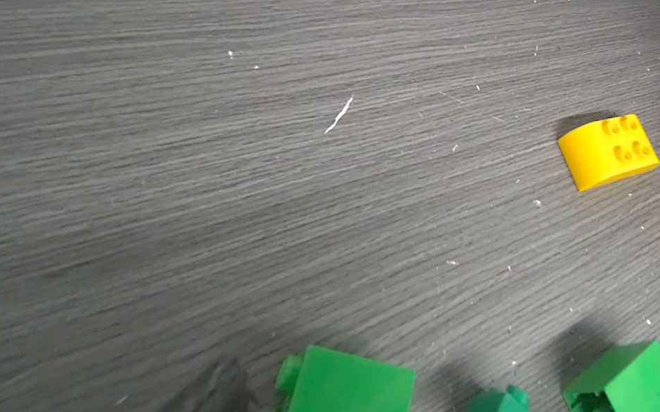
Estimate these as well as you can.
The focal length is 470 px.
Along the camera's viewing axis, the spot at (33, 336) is 19.0cm out.
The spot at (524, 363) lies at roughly 21.0cm from the camera.
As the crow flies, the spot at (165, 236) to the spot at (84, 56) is 8.2cm.
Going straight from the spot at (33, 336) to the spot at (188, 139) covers 7.7cm.
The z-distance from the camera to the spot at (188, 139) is 21.9cm.
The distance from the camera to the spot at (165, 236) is 20.5cm.
